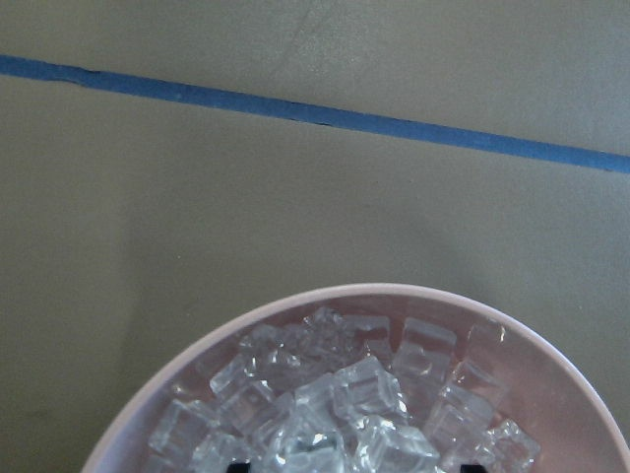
What's the distance to the point at 523,312 from the camera position? -> 26 cm.
Estimate the distance from the camera to the point at 207,173. -> 24 cm.
Looking at this photo, is the point at 569,126 farther from the camera than the point at 27,249? -> Yes.
Please compute the straight-line distance between the point at 27,249 and the point at 571,38. -> 32 cm.
Please tell me the depth of the point at 613,265 as seen from the camera. -> 27 cm.
